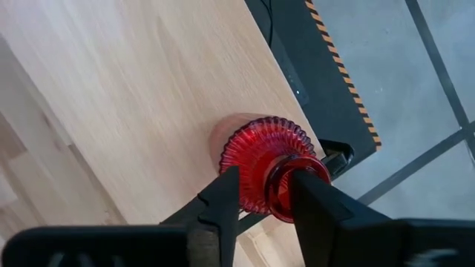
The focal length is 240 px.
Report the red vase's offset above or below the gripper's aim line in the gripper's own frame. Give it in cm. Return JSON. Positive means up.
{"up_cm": 0.3}

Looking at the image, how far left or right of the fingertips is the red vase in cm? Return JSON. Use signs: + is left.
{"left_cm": -0.4}

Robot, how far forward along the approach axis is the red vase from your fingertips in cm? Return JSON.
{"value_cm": 2.4}

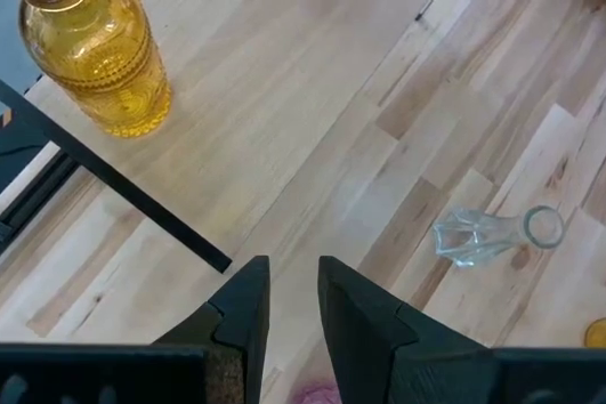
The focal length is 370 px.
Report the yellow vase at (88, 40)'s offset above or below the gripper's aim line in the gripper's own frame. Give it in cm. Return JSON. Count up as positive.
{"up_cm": 7.2}

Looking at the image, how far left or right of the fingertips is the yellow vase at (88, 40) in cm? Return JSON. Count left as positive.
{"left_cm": 9.8}

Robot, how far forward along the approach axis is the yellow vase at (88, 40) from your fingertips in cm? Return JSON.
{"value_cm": 10.3}

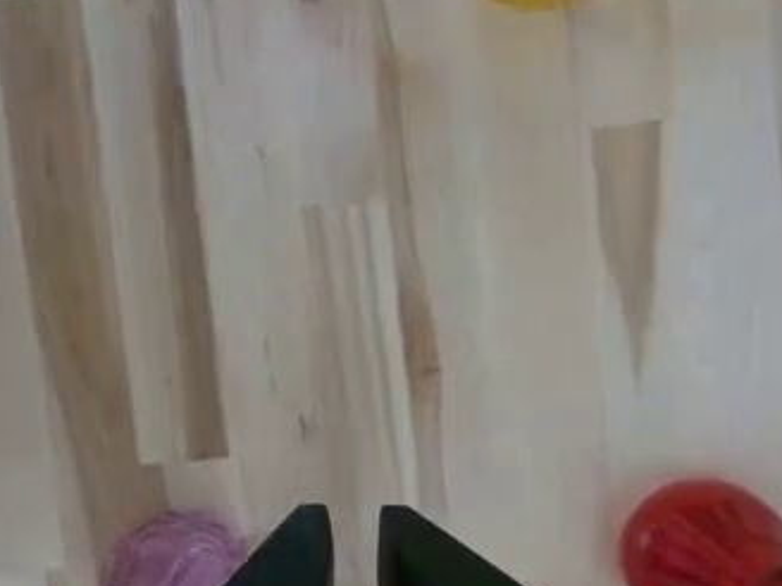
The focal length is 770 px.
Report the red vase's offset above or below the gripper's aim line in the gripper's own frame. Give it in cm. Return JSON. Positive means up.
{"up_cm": -12.1}

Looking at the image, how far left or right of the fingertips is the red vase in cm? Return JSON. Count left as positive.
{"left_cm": -16.7}

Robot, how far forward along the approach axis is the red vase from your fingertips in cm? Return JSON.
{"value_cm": 17.9}

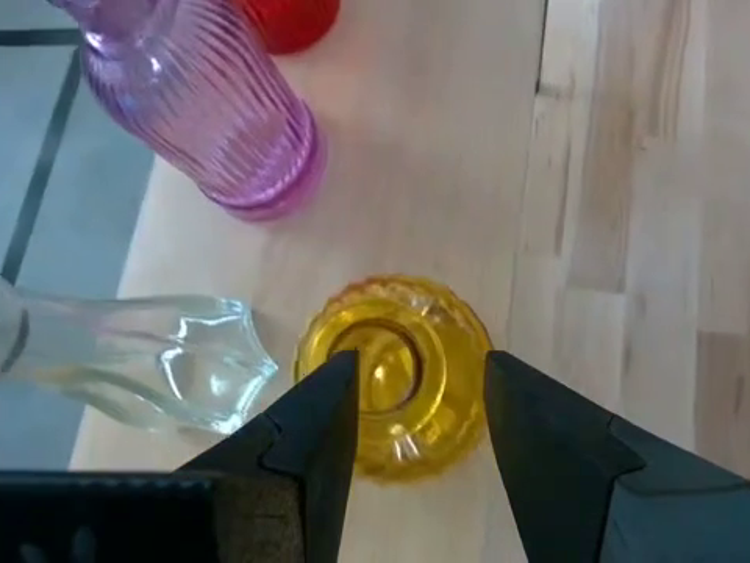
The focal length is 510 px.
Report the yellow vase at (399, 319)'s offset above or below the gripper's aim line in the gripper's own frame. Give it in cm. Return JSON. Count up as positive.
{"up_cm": 0.4}

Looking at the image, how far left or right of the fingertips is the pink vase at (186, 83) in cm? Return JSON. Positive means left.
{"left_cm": 7.6}

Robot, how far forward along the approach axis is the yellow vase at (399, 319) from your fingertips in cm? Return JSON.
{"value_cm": 2.1}

